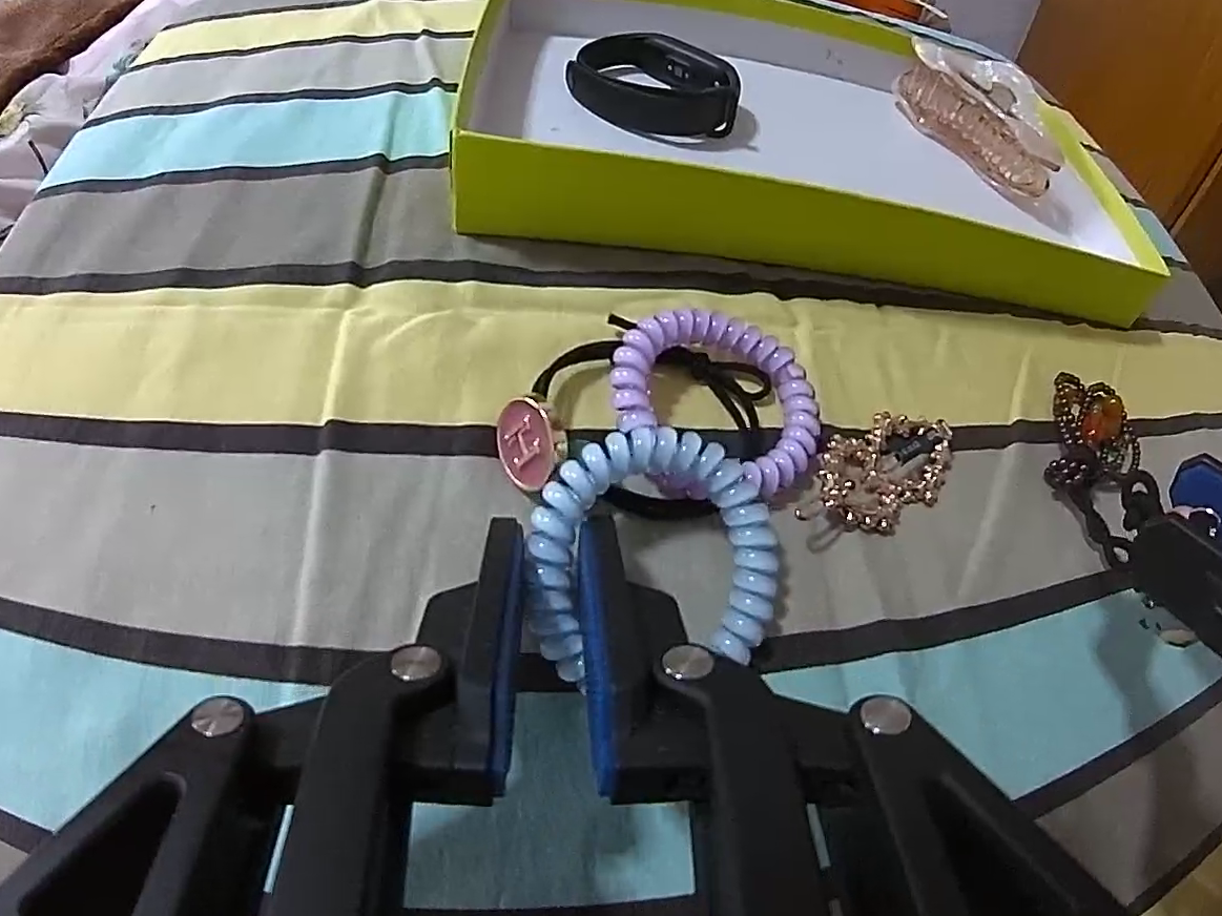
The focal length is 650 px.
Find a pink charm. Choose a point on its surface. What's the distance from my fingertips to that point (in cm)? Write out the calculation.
Where the fingertips would meet: pixel (545, 538), depth ≈ 13.1 cm
Pink charm: pixel (531, 441), depth ≈ 13.8 cm
Ahead = object depth - fingertip depth = 13.8 - 13.1 = 0.7 cm
Right of the fingertips ≈ -0.3 cm
Down from the fingertips ≈ -1.9 cm
Straight-line distance = sqrt(ahead^2 + right^2 + down^2) = sqrt(0.7^2 + (-0.3)^2 + (-1.9)^2) = 2.0 cm
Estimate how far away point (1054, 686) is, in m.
0.111
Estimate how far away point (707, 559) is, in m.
0.132
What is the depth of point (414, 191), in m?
0.194
